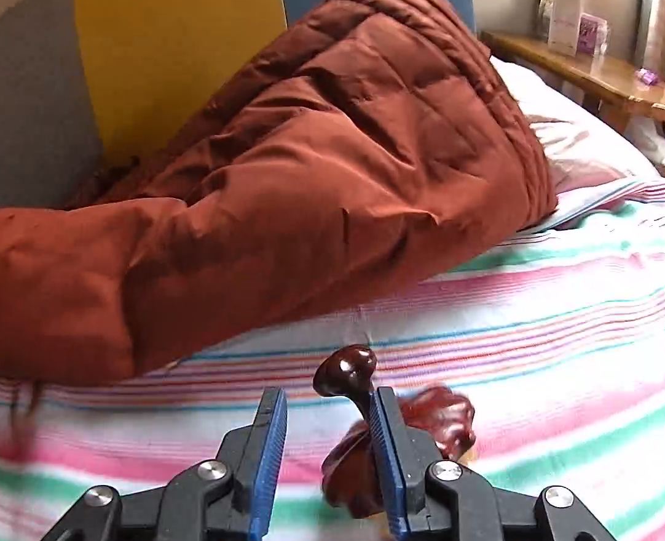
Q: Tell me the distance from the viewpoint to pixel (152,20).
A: Around 49.5 cm.
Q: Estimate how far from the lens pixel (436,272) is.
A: It's roughly 22.5 cm from the lens.
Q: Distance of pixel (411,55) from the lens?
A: The camera is 26.3 cm from pixel (411,55).
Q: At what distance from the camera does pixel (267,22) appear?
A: 54.2 cm.
